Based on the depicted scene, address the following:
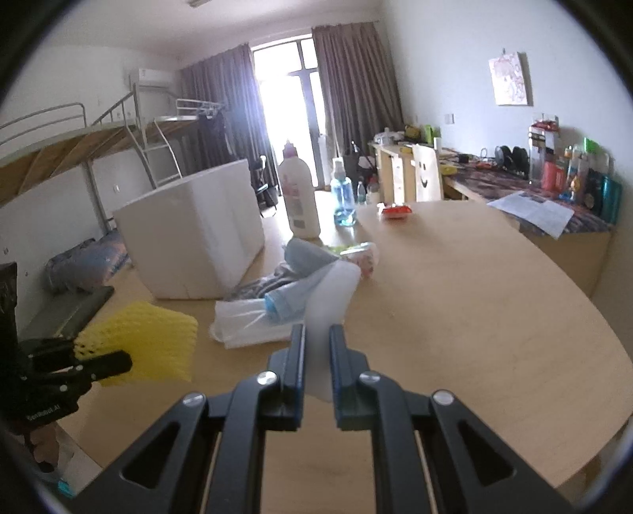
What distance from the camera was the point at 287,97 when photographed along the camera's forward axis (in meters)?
2.949

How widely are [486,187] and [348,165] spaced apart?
2.632 meters

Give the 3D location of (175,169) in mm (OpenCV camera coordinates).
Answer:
(-2198, -1559, 3063)

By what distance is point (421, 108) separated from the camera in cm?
201.2

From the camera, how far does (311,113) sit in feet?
10.070

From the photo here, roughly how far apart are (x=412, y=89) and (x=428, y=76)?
0.586 m

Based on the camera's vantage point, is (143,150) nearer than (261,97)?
Yes

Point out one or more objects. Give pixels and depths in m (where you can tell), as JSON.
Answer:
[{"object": "white bag", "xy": [244, 322], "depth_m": 0.215}, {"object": "blue mask", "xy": [304, 252], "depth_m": 0.285}, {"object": "blue-capped tube", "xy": [284, 300], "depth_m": 0.221}, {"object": "net", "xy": [145, 337]}]

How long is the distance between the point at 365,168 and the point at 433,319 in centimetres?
288.5

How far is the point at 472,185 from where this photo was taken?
0.622 meters

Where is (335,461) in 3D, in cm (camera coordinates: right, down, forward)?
(1.2, 12.7, 12.4)

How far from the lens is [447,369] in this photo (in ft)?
0.550

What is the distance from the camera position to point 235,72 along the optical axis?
8.525ft

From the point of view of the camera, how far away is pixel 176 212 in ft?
0.787

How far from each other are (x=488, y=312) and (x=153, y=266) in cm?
42.3

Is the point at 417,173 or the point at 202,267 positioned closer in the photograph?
the point at 202,267

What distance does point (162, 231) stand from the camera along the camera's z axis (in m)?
0.254

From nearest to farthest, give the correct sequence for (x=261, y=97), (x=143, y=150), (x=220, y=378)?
1. (x=220, y=378)
2. (x=143, y=150)
3. (x=261, y=97)
